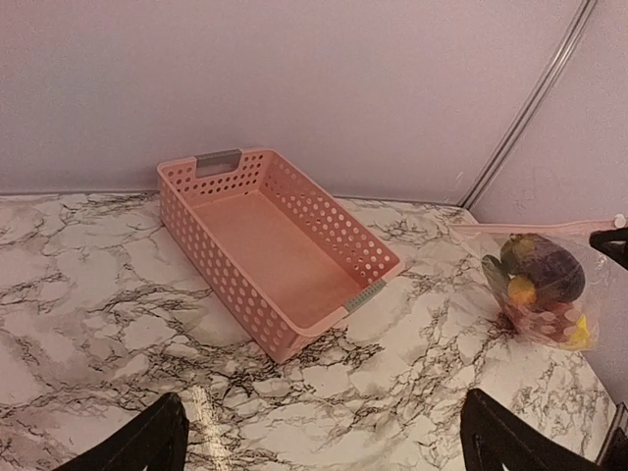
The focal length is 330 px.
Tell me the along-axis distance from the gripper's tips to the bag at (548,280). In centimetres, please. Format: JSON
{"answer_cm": 27.6}
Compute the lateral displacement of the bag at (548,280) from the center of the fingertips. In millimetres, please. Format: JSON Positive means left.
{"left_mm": -325}
